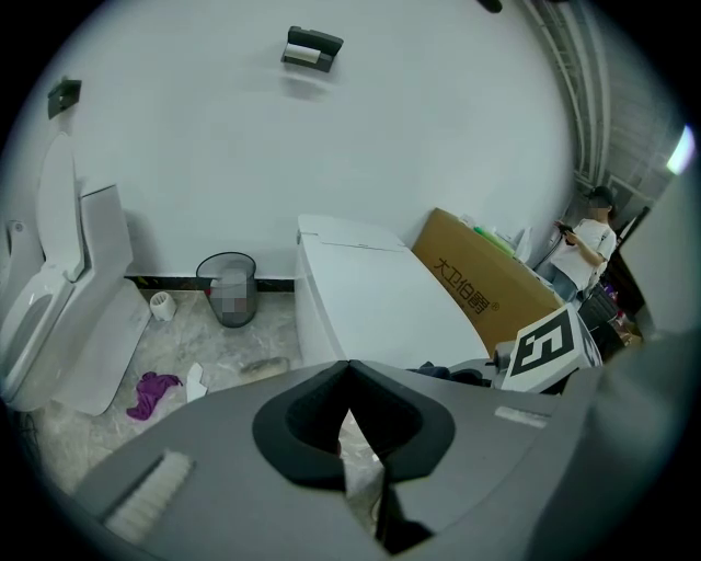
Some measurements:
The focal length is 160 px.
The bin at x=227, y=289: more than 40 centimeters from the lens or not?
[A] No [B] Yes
[B] Yes
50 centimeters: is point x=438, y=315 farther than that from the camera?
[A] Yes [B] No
[B] No
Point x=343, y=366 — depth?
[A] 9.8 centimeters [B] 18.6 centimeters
[A] 9.8 centimeters
